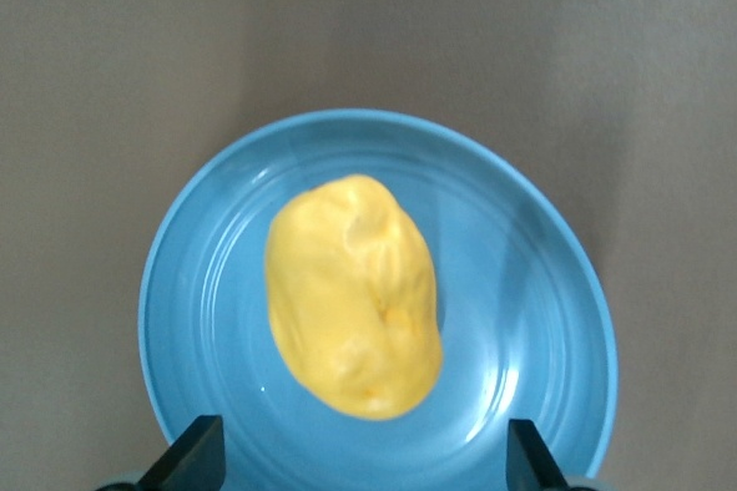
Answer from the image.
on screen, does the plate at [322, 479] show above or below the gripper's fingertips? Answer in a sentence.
The plate at [322, 479] appears below the gripper's fingertips in the photo.
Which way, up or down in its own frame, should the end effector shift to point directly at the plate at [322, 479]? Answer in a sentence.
In the gripper's own frame, pointing straight at the plate at [322, 479] requires the gripper to move down.
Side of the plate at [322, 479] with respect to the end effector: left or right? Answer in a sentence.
In this image, the plate at [322, 479] sits on the gripper's left.
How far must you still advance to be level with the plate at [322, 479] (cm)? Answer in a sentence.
The fingertips would come level with the plate at [322, 479] after a forward move of 5.0 cm.
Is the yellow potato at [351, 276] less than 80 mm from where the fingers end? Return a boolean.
True
